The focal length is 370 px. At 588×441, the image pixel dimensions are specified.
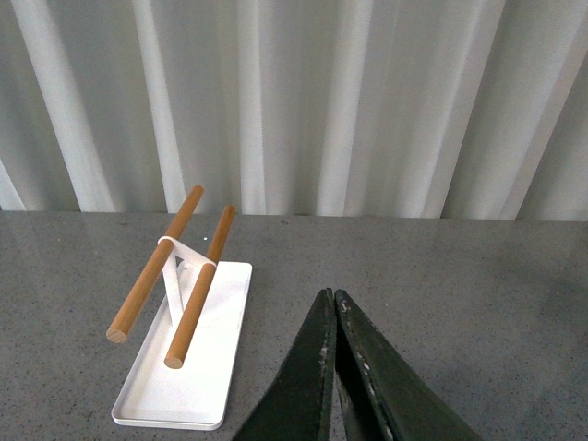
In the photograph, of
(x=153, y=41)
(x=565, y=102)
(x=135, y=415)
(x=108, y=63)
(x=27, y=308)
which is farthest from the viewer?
(x=565, y=102)

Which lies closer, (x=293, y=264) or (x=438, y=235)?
(x=293, y=264)

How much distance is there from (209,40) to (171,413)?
504mm

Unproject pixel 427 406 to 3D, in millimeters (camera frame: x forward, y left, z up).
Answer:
(60, -22, -31)

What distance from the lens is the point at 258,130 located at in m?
0.592

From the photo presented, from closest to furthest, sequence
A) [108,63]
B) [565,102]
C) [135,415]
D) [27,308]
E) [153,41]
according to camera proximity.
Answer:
[135,415] → [27,308] → [153,41] → [108,63] → [565,102]

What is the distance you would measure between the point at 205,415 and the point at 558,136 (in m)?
0.729

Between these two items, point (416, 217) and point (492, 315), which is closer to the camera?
point (492, 315)

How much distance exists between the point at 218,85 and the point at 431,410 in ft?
2.014

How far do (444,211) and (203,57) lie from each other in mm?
533

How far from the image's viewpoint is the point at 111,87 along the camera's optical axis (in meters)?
0.585

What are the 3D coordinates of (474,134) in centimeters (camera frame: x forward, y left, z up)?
(66.0, -32.3, 15.5)

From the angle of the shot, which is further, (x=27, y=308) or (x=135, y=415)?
(x=27, y=308)

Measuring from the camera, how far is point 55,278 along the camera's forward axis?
1.696ft

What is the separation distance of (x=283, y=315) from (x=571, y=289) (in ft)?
1.431

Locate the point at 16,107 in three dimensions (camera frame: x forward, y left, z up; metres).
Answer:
(0.602, 0.456, 0.185)

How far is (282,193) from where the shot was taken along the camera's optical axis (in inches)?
26.57

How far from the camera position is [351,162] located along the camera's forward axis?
24.95 inches

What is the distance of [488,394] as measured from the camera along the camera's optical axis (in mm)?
385

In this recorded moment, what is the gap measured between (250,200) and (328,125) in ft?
0.645

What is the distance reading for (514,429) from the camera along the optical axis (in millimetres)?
354

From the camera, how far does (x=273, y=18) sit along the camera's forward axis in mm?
506

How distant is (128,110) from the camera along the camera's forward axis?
61.1 centimetres
